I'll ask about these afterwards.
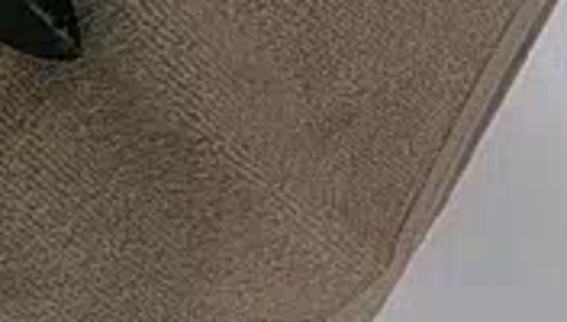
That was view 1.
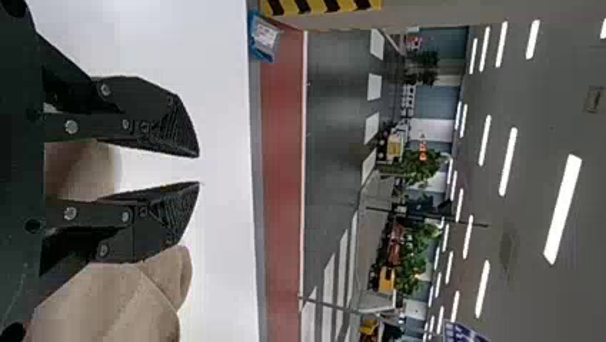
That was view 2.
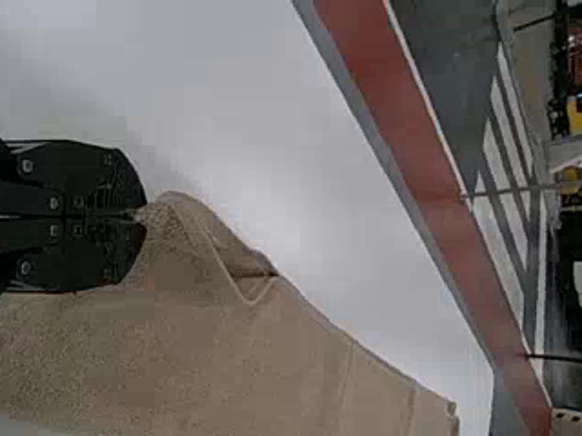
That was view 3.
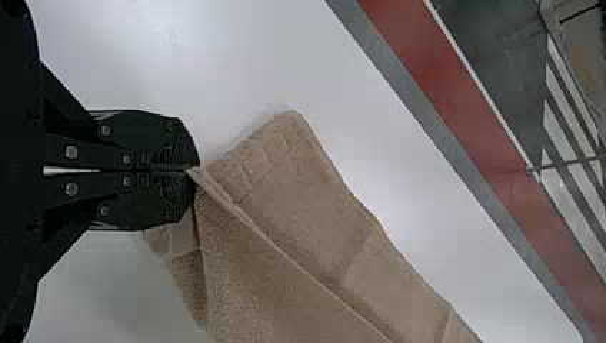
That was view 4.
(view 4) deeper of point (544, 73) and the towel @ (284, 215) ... Point (544, 73)
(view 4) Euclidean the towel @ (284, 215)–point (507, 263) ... 52.7 centimeters
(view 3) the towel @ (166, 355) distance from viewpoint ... 29.1 centimeters
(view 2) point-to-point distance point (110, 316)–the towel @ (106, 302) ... 1.5 centimeters
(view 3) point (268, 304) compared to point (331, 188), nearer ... Point (268, 304)
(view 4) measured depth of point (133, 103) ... 25.9 centimeters
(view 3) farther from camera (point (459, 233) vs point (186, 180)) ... Point (459, 233)
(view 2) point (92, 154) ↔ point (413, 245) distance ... 1262.2 centimeters
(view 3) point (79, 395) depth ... 24.5 centimeters
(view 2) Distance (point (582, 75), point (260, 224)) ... 388.6 centimeters
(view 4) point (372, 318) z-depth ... 34.4 centimeters
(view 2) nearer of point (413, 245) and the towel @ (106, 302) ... The towel @ (106, 302)
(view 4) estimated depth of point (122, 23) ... 26.8 centimeters
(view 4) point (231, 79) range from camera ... 32.1 centimeters
